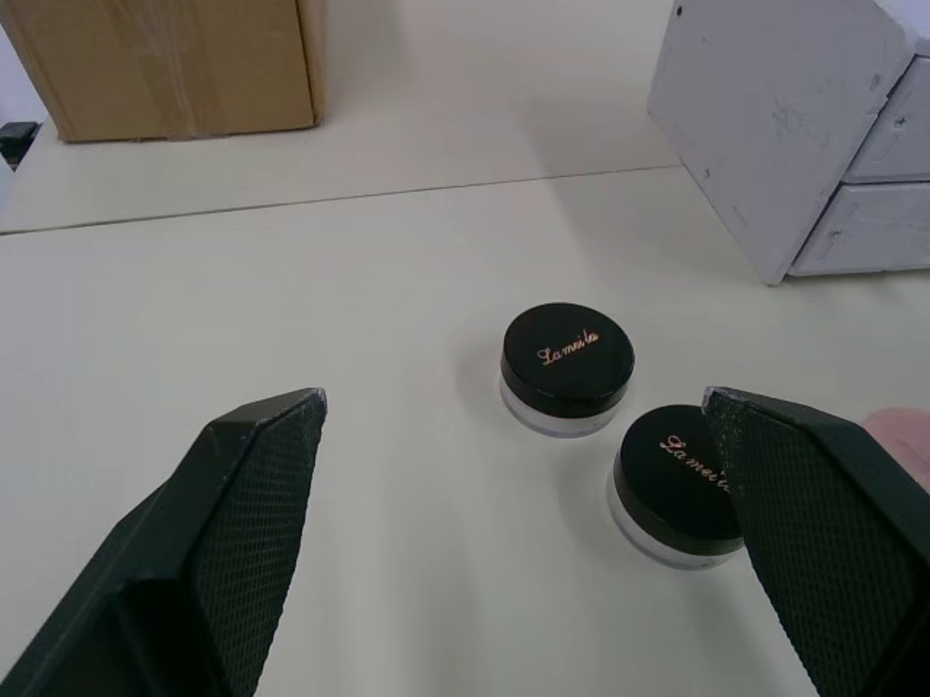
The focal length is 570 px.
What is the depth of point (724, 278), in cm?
28.9
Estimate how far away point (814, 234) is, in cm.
25.9
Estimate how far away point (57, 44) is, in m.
0.312
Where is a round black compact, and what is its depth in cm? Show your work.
Position in the image: (673, 523)
Opposite edges: (642, 417), (693, 568)
Size in the image = √((693 − 642)² + (568 − 417)²) = 159 px
True size ≈ 5.2 cm
Distance from the camera = focal length × true size / size in the image = 570 × 5.2 / 159 = 18.6 cm
